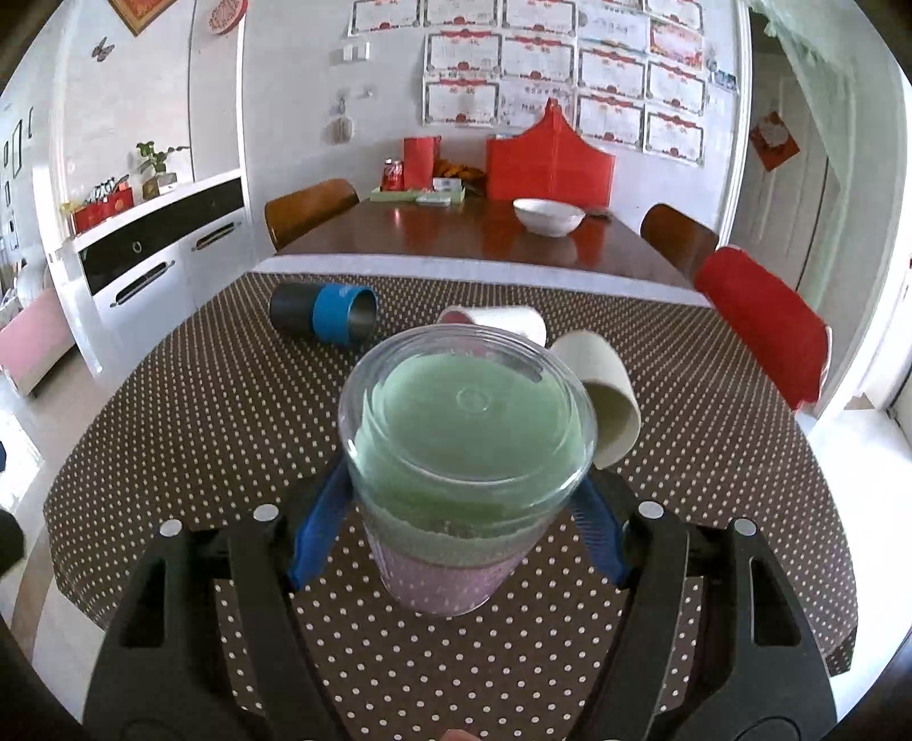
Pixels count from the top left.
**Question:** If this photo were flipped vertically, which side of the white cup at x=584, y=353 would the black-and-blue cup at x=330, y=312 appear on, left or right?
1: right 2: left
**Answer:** 2

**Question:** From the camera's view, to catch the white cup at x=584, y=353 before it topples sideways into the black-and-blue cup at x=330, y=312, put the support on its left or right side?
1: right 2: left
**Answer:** 2

